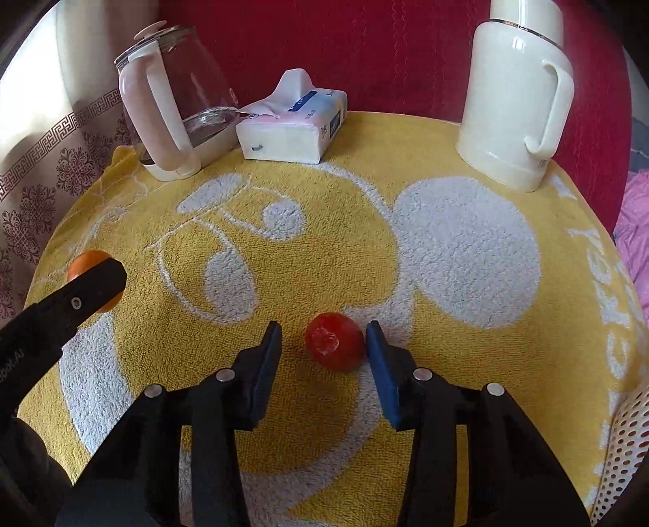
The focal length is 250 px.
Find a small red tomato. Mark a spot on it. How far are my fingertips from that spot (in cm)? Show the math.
Where the fingertips would meet: at (323, 334), depth ~ 12.9 cm
Small red tomato: at (335, 343), depth ~ 10.8 cm
Forward = object depth - fingertip depth = 10.8 - 12.9 = -2.1 cm
Right of the fingertips ~ 0.5 cm
Down from the fingertips ~ -0.2 cm
Total distance = sqrt(forward**2 + right**2 + down**2) = sqrt((-2.1)**2 + 0.5**2 + (-0.2)**2) = 2.2 cm
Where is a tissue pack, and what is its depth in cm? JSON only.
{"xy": [292, 126], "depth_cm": 20.9}
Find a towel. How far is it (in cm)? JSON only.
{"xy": [467, 251], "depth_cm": 15.5}
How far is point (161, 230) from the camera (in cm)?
19.1
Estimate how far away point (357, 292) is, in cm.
14.6
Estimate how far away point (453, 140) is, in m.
0.260
